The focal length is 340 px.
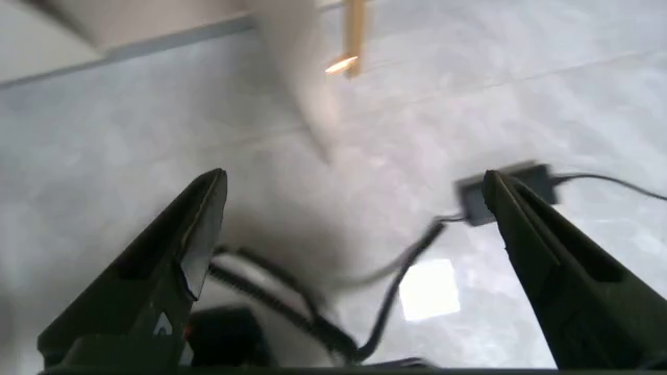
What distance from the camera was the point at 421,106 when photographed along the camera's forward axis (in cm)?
81.4

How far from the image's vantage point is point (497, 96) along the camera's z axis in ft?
2.668

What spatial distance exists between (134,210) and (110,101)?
28.2cm

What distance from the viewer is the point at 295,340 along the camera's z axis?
0.760m

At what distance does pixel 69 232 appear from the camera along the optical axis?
0.855 metres

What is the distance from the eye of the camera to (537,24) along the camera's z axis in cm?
81.3

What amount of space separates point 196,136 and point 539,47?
0.852 metres

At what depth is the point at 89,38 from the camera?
0.665 meters

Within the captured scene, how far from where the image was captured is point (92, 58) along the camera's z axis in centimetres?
73.8

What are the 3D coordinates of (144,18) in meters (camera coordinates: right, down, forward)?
(-0.355, -0.315, 0.644)

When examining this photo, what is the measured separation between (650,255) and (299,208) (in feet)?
2.676

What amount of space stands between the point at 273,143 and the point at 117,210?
1.399ft

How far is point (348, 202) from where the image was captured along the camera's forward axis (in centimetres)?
81.5

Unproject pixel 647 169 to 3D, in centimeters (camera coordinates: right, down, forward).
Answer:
(72.8, -3.6, 78.9)

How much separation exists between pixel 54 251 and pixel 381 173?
33.01 inches

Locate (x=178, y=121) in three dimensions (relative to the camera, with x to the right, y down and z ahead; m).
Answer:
(-0.380, -0.158, 0.846)

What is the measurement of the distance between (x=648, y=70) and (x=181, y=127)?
1.112 m

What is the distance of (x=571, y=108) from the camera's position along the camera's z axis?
0.801 meters
